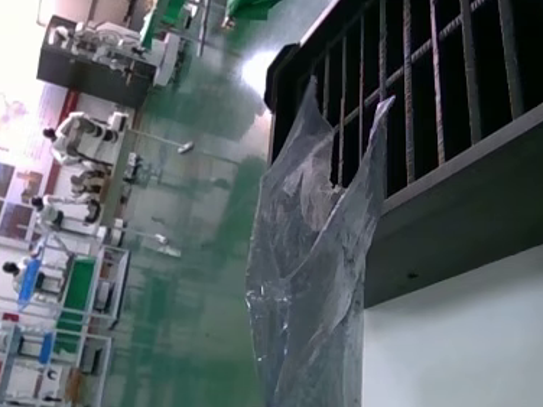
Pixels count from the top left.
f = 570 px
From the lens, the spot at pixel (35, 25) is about 8.86 meters away.
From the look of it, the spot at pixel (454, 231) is 0.50 meters from the camera.
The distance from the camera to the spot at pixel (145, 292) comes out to 5.84 meters.
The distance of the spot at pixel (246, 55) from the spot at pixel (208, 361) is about 2.48 meters.
